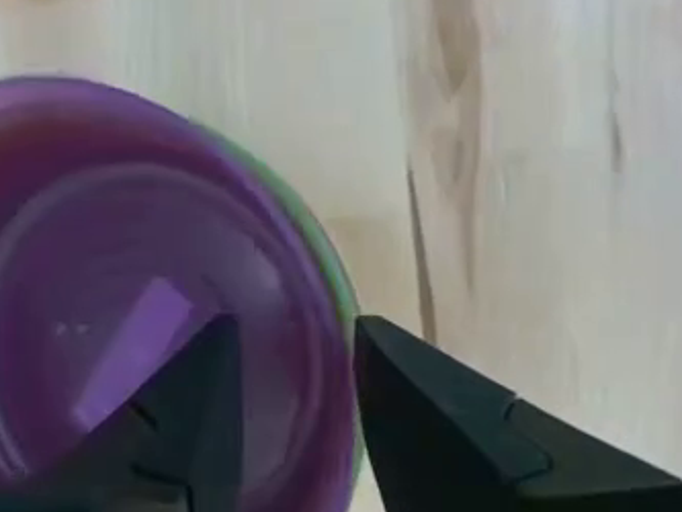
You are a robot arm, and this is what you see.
In this picture, how far from the camera is the purple bowl seen at (52, 334) in m?
It's 0.137 m away.

What's the as-the-crow-flies distance from the purple bowl seen at (52, 334) to point (134, 275) in m?
I get 0.023 m.

Give me the depth of point (631, 193). Give it in m.
I'd say 0.188 m.

How far from the camera would you say point (326, 168) is in m?
About 0.195 m from the camera.

Depth to point (341, 476), please. Give it in m.
It's roughly 0.121 m from the lens.

How much deeper does point (171, 23) sit in the image than point (134, 275) in m?
0.062 m farther.

How far is point (175, 39) from where the picture was taken in m?
0.198 m or so.

